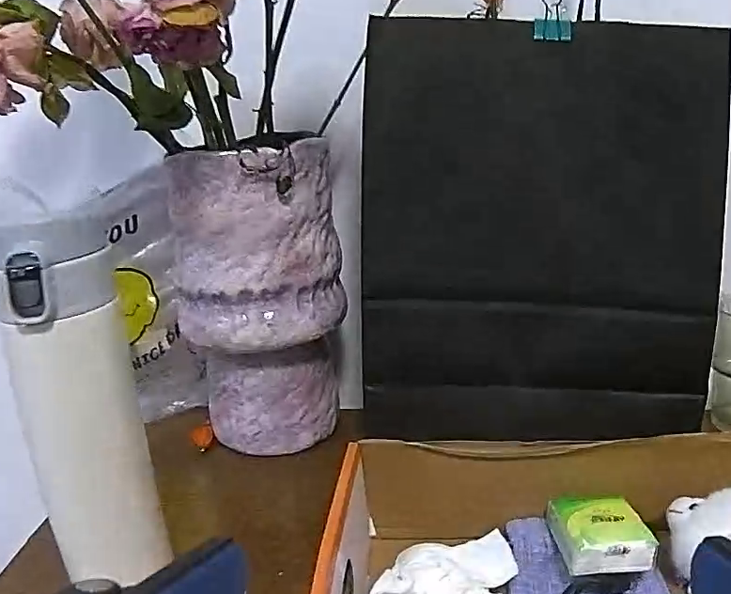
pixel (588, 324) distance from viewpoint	47.1 cm.
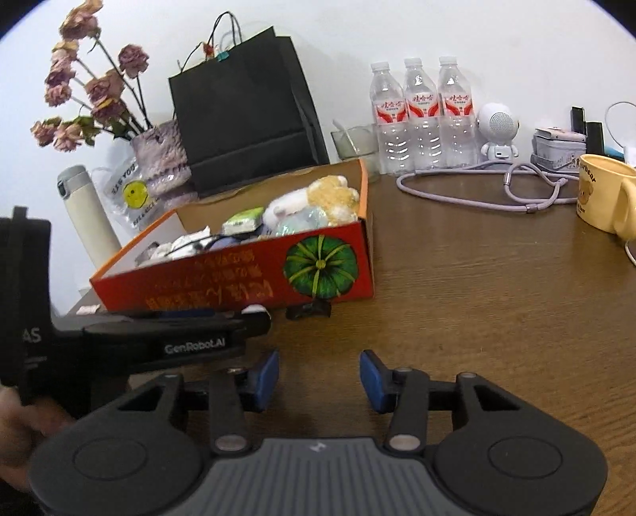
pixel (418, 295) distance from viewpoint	23.0 cm.
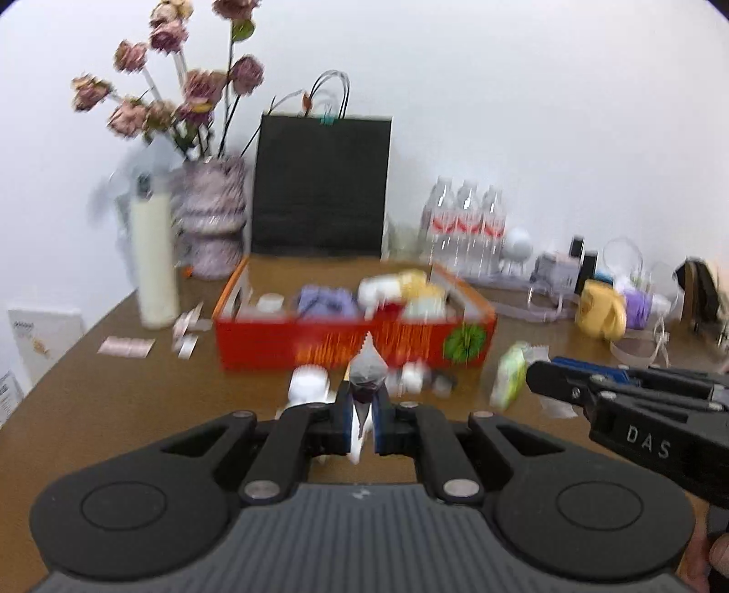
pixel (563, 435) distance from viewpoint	29.7 cm.
